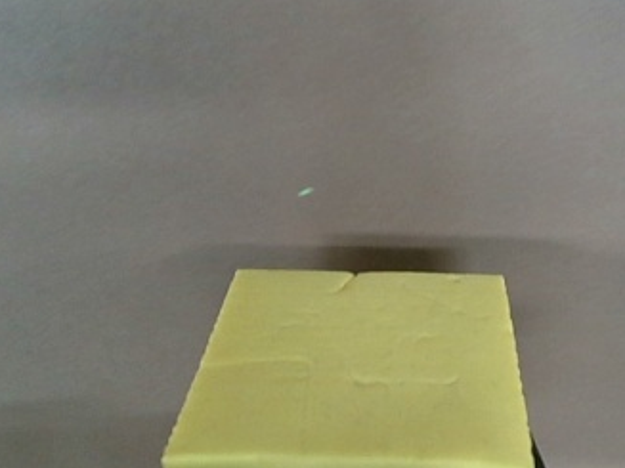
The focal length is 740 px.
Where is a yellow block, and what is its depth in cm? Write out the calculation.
Pixel: (348, 459)
Endpoints: (165, 453), (530, 453)
Apparent span = 530 - 165 = 365 px
True span ≈ 6.1 cm
Depth = focal length · true span / apparent span = 740 · 6.1 / 365 = 12.4 cm
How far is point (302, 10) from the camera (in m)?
0.182
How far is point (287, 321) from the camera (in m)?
0.158
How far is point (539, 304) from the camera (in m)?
0.203
